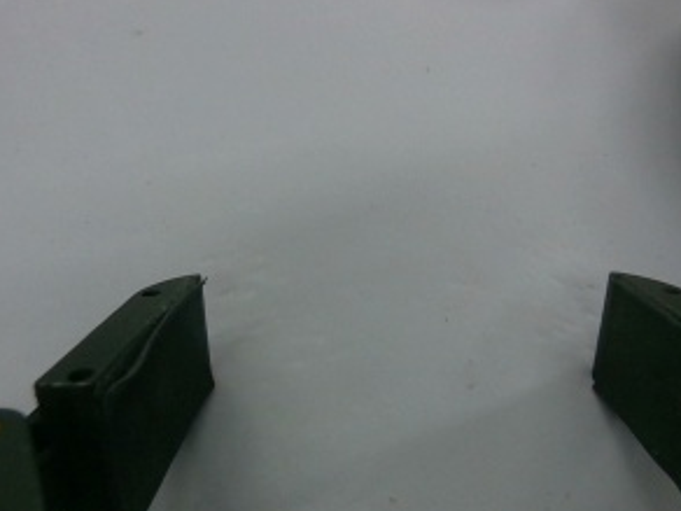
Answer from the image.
### Estimate the distance from the camera to the spot at pixel 85,474. (Unit: centimeters) Format: JSON
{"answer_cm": 6.3}

### Determine whether the spot at pixel 553,374 is located at a distance greater than 7.9 centimeters from the camera. Format: JSON
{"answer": true}

### Checking: how far is the spot at pixel 12,180 from my camera right now (centimeters)? Format: JSON
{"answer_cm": 13.3}

### Guess how far the spot at pixel 439,148 is from the lens. (Unit: centimeters) Format: JSON
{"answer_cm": 13.2}

### need distance the spot at pixel 439,148 to the spot at pixel 85,474
(Unit: centimeters) Format: JSON
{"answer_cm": 10.5}

